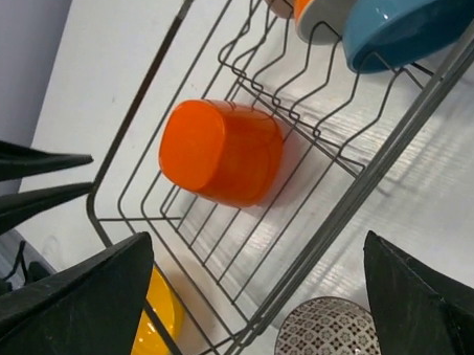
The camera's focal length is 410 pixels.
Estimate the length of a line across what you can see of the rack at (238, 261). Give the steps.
Real size ≈ 25.7 cm
Opposite edges: (169, 32), (384, 179)
Size in pixels = √((384 - 169)² + (179 - 32)²) = 260 px
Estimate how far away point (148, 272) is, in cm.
14.3
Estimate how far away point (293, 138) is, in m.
0.443
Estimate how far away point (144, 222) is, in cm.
57.2
